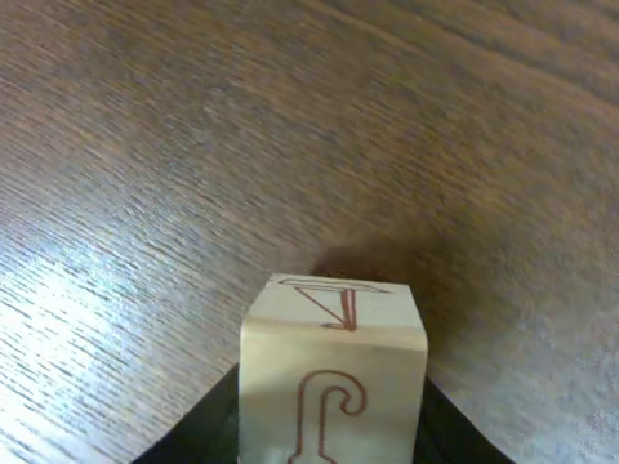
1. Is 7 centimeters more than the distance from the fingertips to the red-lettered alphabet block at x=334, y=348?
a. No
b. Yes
b
